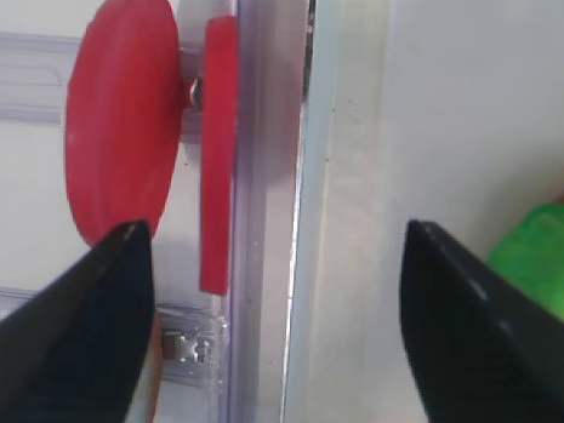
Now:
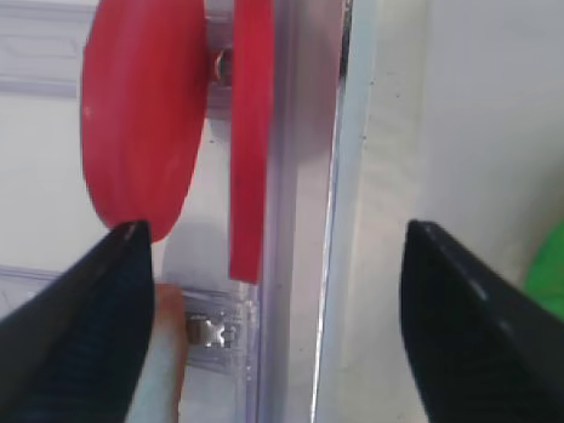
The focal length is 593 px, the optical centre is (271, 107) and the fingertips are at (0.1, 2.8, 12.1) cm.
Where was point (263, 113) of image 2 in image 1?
[231, 136]
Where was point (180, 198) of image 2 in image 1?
[155, 217]
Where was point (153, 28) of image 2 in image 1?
[131, 63]
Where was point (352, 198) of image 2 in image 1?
[317, 215]
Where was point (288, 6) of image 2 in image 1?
[255, 39]
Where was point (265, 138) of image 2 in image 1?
[233, 159]
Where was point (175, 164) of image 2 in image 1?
[151, 186]
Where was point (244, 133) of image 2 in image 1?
[213, 154]
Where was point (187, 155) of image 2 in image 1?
[162, 177]
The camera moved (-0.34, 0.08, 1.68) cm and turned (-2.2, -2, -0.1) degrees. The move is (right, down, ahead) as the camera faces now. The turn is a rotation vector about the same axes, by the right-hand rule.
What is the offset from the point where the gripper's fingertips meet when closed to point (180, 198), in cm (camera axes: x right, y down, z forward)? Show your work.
In image 1: (155, 217)
Lens distortion: small
With the camera's turn undone = (155, 217) rotated by (2.2, 2, 0.1) degrees = (177, 193)
Parallax in y = 193 − 198 = -5 px, too small to triangulate
Depth by eye ≈ 17.4 cm
Right of the camera = (x − centre x) × depth / focal length = (180 − 271) × 17.4 / 593 = -2.7 cm
Down from the camera = (y − centre y) × depth / focal length = (198 − 107) × 17.4 / 593 = 2.7 cm
Offset = (right, down, depth) − fingertips = (-2.7, 2.7, 17.4) − (0.1, 2.8, 12.1) = (-2.8, -0.1, 5.3) cm
If I closed now, would that point be between the fingertips? no
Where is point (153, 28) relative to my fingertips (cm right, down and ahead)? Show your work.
In image 1: (131, 63)
Lens distortion: small
With the camera's turn undone = (131, 63) rotated by (2.2, 2, 0.1) degrees = (152, 40)
Parallax in y = 40 − 28 = 12 px
Pixels from centre = 40 − 107 = -67 px
Depth = (focal length × move down − pixels from centre × move ahead) / parallax = (593 × 0.08 − (-67) × 1.68) / 12 = (47.44 − (-112.56)) / 12 = 160 / 12 = 13.3 cm
Right of the camera = (x − centre x) × depth / focal length = (153 − 271) × 13.3 / 593 = -2.6 cm
Down from the camera = (y − centre y) × depth / focal length = (28 − 107) × 13.3 / 593 = -1.8 cm
Offset = (right, down, depth) − fingertips = (-2.6, -1.8, 13.3) − (0.1, 2.8, 12.1) = (-2.7, -4.6, 1.2) cm
If I closed now, would that point be between the fingertips? no
